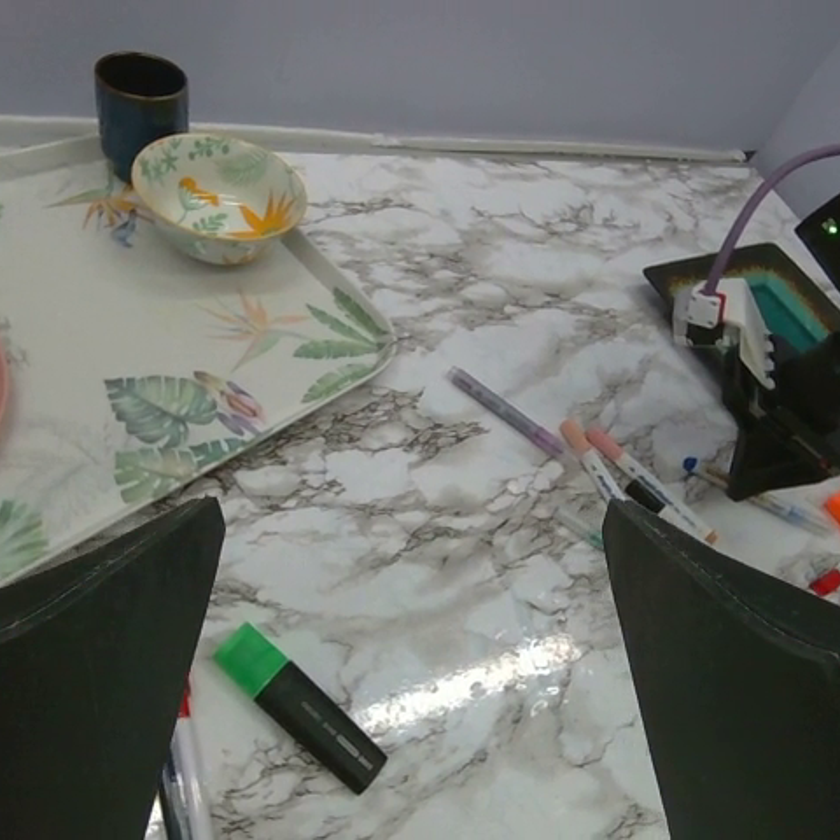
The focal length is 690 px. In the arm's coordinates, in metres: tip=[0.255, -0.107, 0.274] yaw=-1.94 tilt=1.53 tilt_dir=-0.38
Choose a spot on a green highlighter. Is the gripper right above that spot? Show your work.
Green highlighter: at (305, 709)
Spot straight below the gripper: (288, 761)
Gap right in the image ≈ 0.004 m
Gap up in the image ≈ 0.022 m
Image right, in the arm's axes = (cos(yaw), sin(yaw)) = (cos(-1.94), sin(-1.94)) = (-0.361, -0.933)
Image up, in the arm's axes = (-sin(yaw), cos(yaw)) = (0.933, -0.361)
Move = gap right * image right + gap up * image up = 0.004 * (-0.361, -0.933) + 0.022 * (0.933, -0.361) = (0.019, -0.012) m
Goal = tip + move = (0.255, -0.107) + (0.019, -0.012) = (0.274, -0.119) m
Distance to move = sqrt(0.019^2 + (-0.012)^2) = 0.022 m
Lined up (within 0.02 m)? 0.022 >= 0.02, so no
